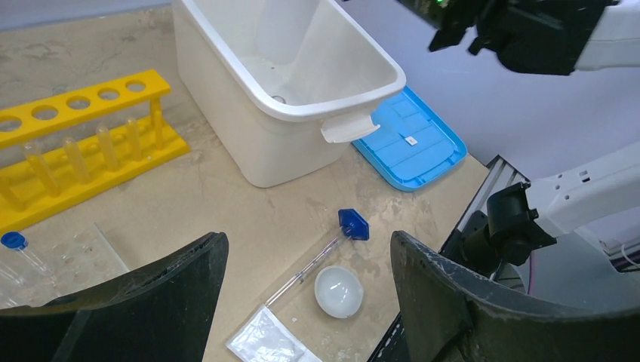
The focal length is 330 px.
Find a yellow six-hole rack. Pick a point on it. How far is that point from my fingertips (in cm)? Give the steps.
Where the fingertips would meet: at (308, 237), depth ≈ 14.8 cm
Yellow six-hole rack: at (59, 177), depth ≈ 37.8 cm
Ahead = object depth - fingertip depth = 37.8 - 14.8 = 23.0 cm
Right of the fingertips ≈ -30.5 cm
Down from the fingertips ≈ -3.2 cm
Distance = √(ahead² + right² + down²) = √(23.0² + (-30.5)² + (-3.2)²) = 38.3 cm
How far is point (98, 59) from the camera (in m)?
0.515
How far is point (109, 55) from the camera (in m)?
0.528
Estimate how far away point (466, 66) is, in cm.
66.5
